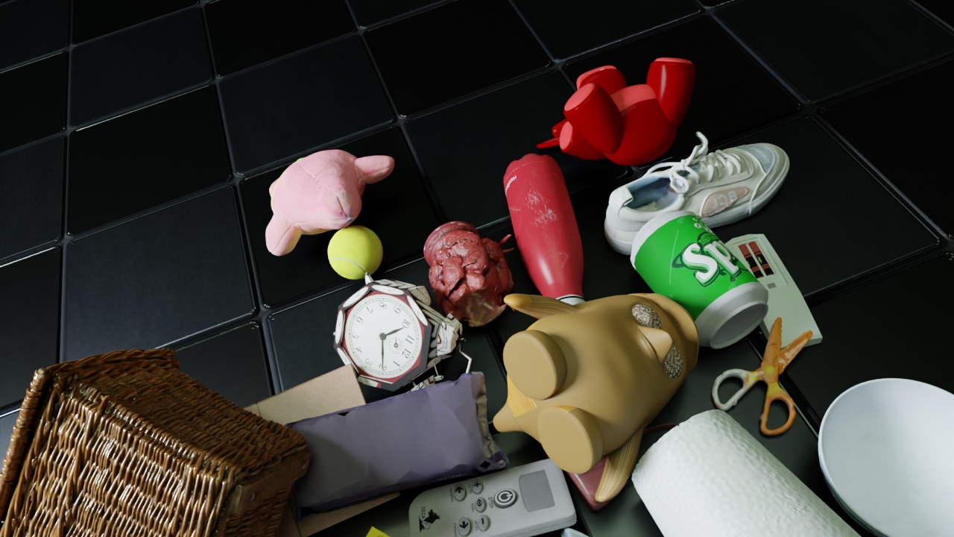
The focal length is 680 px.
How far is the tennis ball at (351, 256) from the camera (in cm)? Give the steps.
Edges: (327, 252), (383, 252)
True size parallel to the image plane ≈ 6.8 cm
Size in the image = 383 − 327 = 56 px
Distance = focal length × true size / size in the image = 680 × 6.8 / 56 = 82.6 cm
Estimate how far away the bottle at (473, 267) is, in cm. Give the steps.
Edges: (467, 223), (468, 325)
True size parallel to the image plane ≈ 11.6 cm
Size in the image = √((468 − 467)² + (325 − 223)²) = 102 px
Distance = focal length × true size / size in the image = 680 × 11.6 / 102 = 77.3 cm
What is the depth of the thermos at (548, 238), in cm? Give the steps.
Edges: (527, 154), (570, 304)
True size parallel to the image plane ≈ 17.8 cm
Size in the image = √((570 − 527)² + (304 − 154)²) = 156 px
Distance = focal length × true size / size in the image = 680 × 17.8 / 156 = 77.6 cm
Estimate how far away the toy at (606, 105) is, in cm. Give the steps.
Edges: (537, 147), (693, 64)
True size parallel to the image plane ≈ 21.4 cm
Size in the image = √((693 − 537)² + (147 − 64)²) = 177 px
Distance = focal length × true size / size in the image = 680 × 21.4 / 177 = 82.2 cm
